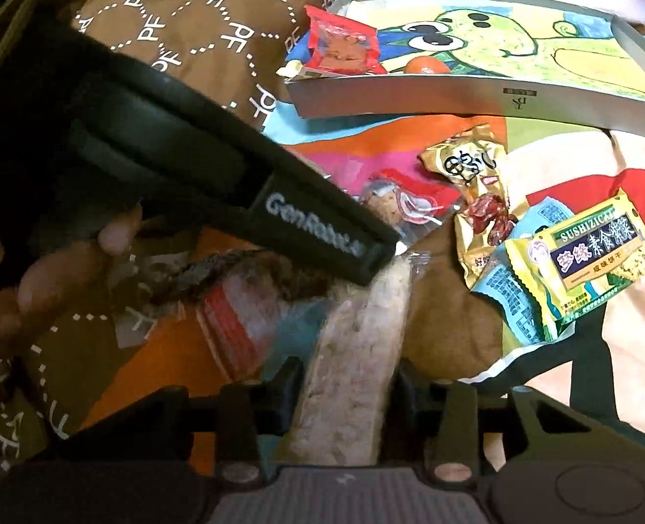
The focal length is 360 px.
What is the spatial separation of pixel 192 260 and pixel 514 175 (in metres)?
0.215

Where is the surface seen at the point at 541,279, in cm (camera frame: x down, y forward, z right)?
(0.8, 16.1, 11.2)

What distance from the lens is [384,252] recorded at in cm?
10.4

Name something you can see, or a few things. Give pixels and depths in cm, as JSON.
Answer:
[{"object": "tray", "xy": [515, 99], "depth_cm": 20.1}]

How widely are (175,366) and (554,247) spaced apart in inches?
8.26

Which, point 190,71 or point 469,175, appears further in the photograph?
point 190,71

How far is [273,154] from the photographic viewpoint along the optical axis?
0.063 meters

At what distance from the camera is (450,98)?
0.219 metres

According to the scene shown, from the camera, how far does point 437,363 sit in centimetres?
16.6

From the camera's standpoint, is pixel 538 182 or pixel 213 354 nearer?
pixel 213 354

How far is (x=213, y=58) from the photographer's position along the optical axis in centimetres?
27.1

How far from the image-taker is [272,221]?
0.071 meters

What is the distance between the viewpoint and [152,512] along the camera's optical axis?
4.1cm

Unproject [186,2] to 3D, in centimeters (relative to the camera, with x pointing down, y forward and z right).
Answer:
(-26.6, 28.1, -14.4)

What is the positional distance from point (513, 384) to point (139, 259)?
0.737ft

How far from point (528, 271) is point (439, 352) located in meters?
0.063

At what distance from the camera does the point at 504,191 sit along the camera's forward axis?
199 millimetres

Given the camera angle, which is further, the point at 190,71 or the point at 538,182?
the point at 190,71
